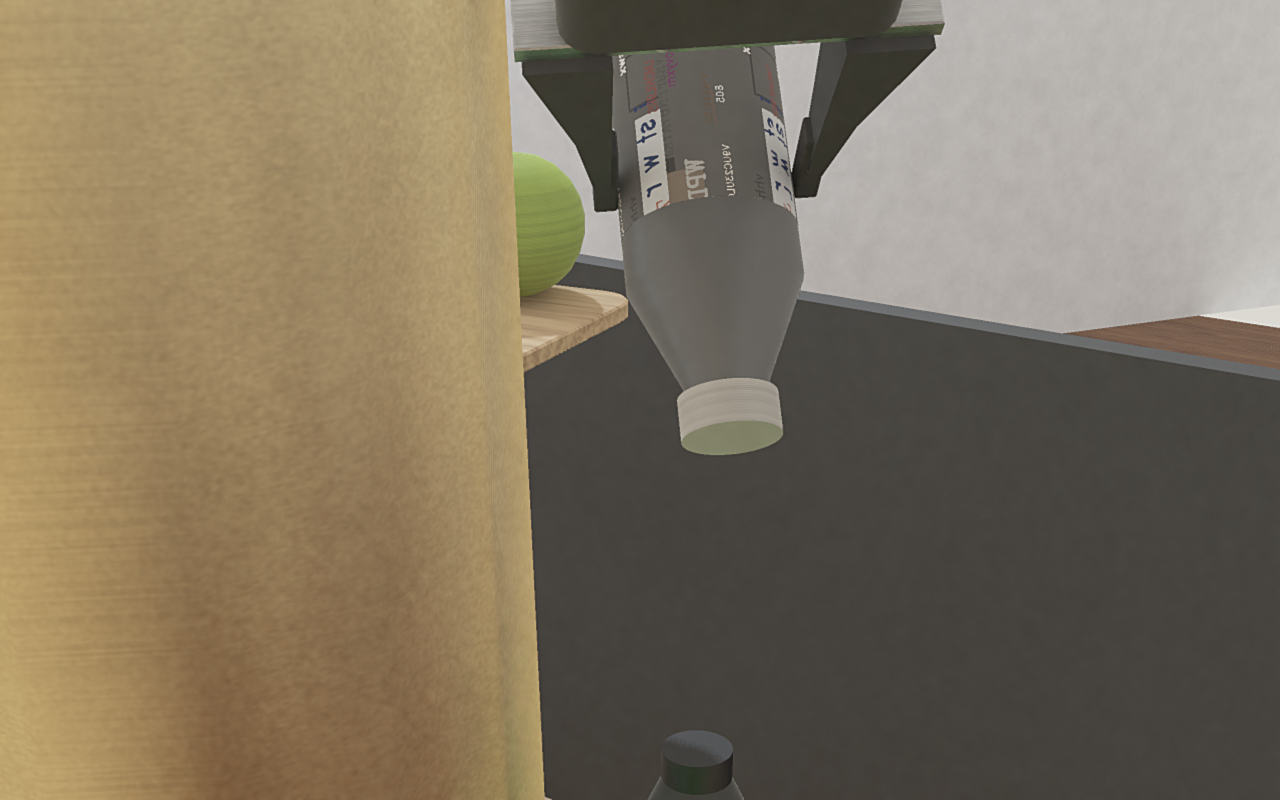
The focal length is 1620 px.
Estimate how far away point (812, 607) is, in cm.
100.0
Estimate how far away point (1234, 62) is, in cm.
465.2
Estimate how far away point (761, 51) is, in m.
0.50
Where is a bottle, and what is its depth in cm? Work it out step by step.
Position in the image: (710, 232)
Opposite edges: (623, 260), (799, 242)
Apparent span = √((799 - 623)² + (260 - 242)²) = 177 px
True span ≈ 5.3 cm
Distance from the camera = focal length · true span / apparent span = 1620 · 5.3 / 177 = 48.5 cm
